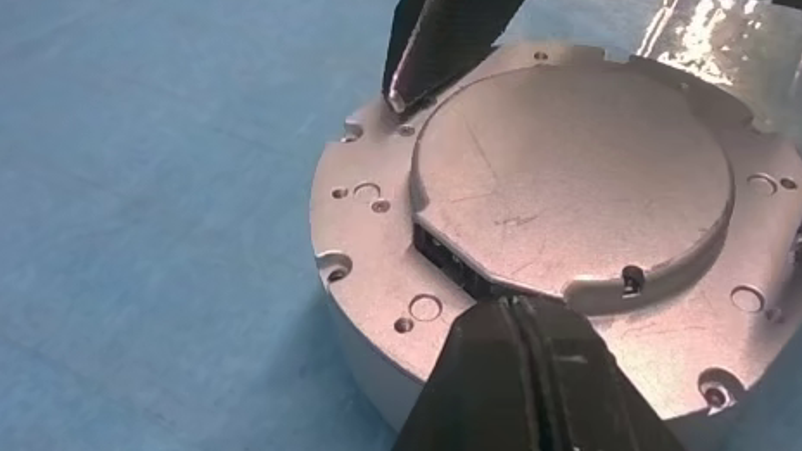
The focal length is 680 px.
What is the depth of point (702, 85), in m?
0.137
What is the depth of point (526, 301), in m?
0.096
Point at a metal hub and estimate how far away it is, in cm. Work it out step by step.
Position in the image: (614, 189)
Edges: (311, 219), (790, 263)
Span in the image = √((790 - 311)² + (263 - 219)²) = 481 px
Physical span ≈ 8.2 cm
Depth = focal length · physical span / span in the image = 680 · 8.2 / 481 = 11.6 cm
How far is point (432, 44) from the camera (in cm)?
13.4
